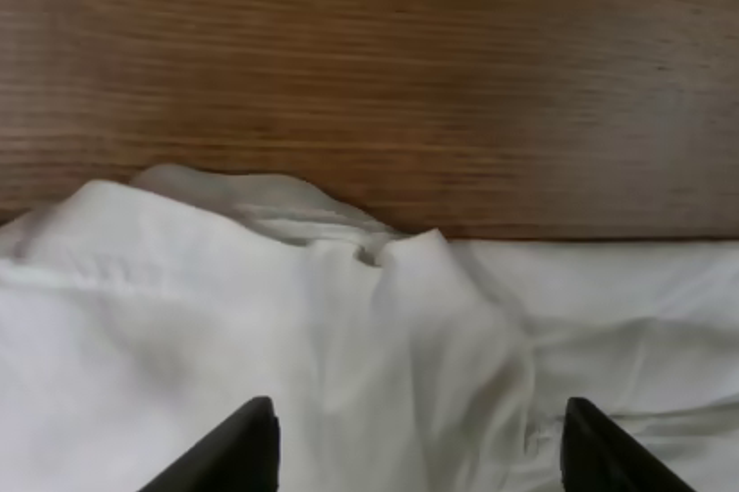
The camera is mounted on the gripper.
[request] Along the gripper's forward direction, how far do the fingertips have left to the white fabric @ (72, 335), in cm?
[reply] That'd be 5 cm.
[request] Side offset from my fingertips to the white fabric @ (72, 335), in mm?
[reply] For the white fabric @ (72, 335): 88 mm left.
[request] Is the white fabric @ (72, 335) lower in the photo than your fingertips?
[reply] No.
